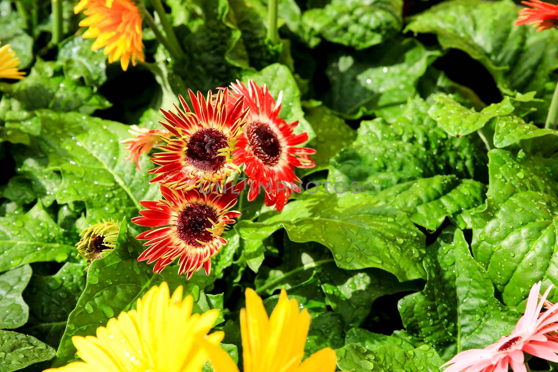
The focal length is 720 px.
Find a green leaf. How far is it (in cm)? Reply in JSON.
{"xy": [351, 232], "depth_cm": 43.2}
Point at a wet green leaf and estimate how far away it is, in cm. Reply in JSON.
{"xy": [455, 301], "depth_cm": 43.7}
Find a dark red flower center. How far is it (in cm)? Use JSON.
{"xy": [264, 143], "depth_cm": 41.9}
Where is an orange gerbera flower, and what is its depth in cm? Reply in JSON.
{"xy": [143, 142], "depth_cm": 43.4}
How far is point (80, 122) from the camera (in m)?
0.515
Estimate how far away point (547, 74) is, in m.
0.555
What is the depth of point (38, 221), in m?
0.478
